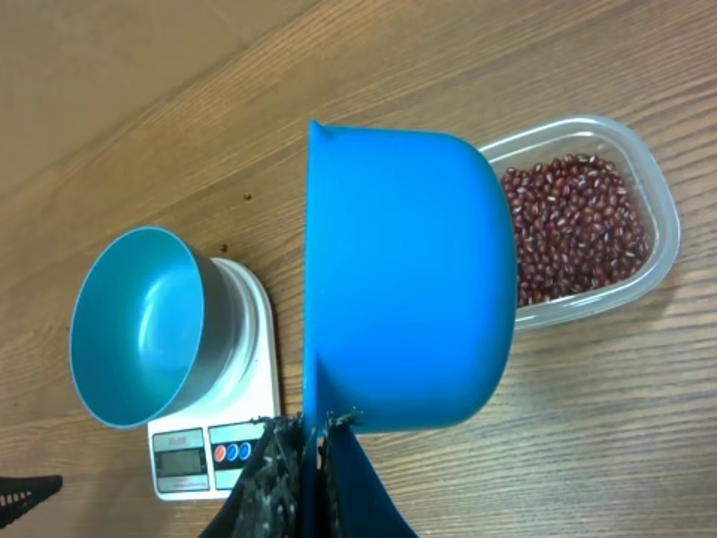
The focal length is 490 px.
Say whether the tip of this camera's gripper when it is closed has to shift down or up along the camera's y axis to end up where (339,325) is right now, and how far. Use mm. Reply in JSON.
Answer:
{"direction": "up", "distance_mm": 24}

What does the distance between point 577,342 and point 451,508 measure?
14.4cm

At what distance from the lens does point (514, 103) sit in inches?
15.40

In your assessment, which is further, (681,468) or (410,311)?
(681,468)

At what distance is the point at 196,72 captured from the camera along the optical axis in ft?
1.89

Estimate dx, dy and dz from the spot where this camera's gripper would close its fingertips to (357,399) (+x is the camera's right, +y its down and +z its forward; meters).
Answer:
(0.007, -0.009, 0.000)

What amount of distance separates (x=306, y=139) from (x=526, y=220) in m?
0.24

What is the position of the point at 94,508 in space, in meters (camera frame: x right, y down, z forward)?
(-0.284, 0.259, 0.499)

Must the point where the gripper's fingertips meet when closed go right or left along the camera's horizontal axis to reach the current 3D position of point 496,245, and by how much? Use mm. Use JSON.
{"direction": "right", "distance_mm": 35}

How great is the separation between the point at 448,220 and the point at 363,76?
1.334 feet

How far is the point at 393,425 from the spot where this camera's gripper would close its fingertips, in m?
0.02

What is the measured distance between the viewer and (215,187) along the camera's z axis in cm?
52.2

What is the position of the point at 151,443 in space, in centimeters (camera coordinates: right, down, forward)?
(-20.2, 17.0, 45.7)

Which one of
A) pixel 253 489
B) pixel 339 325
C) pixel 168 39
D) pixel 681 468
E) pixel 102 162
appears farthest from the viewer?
pixel 102 162

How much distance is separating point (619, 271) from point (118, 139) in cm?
60.7

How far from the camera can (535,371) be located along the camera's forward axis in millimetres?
341

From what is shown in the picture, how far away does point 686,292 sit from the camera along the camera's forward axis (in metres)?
0.31

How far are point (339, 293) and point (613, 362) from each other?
0.29m

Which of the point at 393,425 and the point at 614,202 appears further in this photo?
the point at 614,202

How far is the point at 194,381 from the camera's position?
0.36 meters

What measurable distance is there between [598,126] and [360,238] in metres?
0.25

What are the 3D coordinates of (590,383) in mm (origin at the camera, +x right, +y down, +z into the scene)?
(149, 74, 325)

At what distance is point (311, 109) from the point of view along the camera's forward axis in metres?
0.48

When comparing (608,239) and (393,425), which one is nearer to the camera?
(393,425)

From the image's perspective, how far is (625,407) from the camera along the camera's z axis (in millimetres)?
314

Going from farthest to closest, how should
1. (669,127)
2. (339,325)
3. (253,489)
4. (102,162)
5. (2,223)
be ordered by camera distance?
(2,223)
(102,162)
(669,127)
(339,325)
(253,489)

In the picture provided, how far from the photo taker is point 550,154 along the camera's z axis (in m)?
0.32
